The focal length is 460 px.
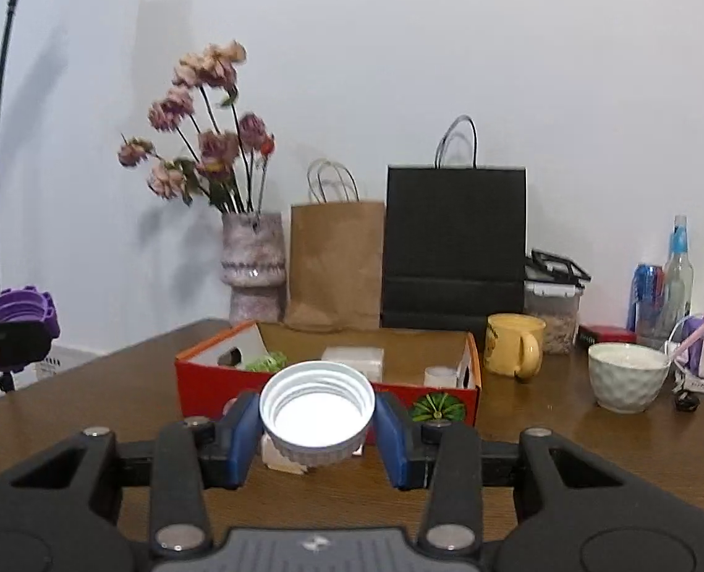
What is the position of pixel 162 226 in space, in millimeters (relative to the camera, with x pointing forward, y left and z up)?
(1080, 472, 151)

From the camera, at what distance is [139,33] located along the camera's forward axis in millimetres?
1032

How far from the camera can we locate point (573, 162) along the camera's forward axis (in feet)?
2.653

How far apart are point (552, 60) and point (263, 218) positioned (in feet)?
2.207

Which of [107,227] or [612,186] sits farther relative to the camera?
[107,227]

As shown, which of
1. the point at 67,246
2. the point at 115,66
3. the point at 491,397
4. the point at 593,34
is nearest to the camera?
the point at 491,397

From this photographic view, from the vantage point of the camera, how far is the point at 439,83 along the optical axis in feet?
2.814

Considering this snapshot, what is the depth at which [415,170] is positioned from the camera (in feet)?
2.625

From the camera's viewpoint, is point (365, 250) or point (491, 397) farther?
point (365, 250)

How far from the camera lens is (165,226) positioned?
3.540ft

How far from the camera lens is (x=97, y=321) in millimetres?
1188

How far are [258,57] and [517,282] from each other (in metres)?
0.744

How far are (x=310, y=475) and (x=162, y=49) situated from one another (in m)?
1.108

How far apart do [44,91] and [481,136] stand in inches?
52.29

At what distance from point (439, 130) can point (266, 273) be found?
449 millimetres

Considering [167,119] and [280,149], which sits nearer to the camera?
[167,119]

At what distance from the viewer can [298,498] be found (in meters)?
0.352

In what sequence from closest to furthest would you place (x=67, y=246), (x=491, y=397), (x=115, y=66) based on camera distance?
(x=491, y=397)
(x=115, y=66)
(x=67, y=246)

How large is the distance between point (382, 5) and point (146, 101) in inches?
25.31

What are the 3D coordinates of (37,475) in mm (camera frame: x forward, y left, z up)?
(66, 58, -35)

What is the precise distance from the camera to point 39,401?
49.6cm

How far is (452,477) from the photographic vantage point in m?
0.075

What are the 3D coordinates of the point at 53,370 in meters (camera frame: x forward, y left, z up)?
(1.263, 0.974, -0.277)
